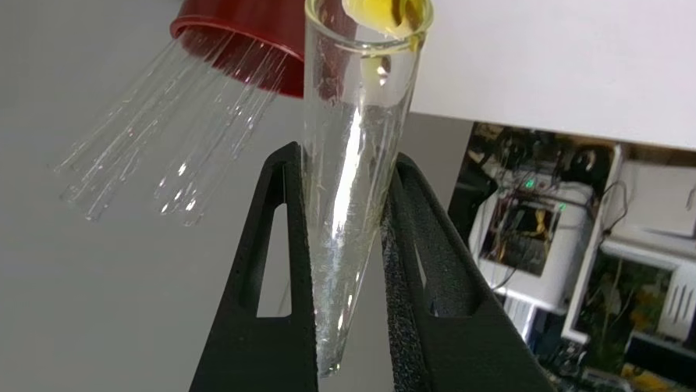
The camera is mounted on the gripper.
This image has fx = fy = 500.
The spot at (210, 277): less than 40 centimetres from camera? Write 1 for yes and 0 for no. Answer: 0
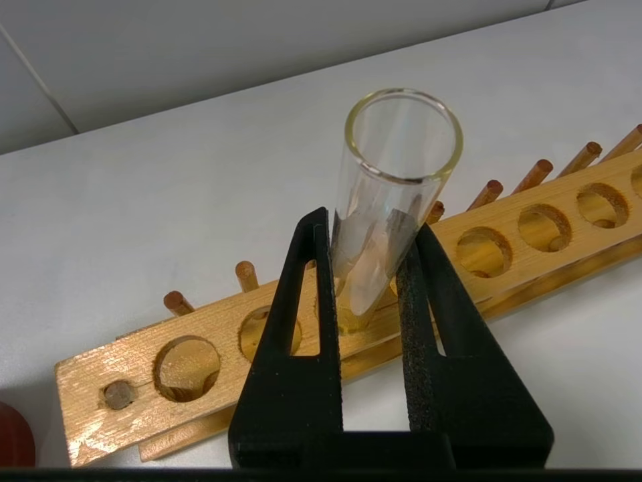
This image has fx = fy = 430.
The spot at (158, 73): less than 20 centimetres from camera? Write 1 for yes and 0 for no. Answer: 0
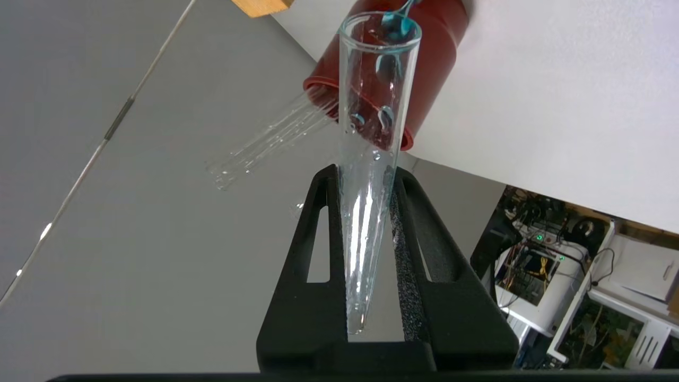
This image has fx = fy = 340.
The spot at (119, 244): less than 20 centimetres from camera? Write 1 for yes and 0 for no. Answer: 0
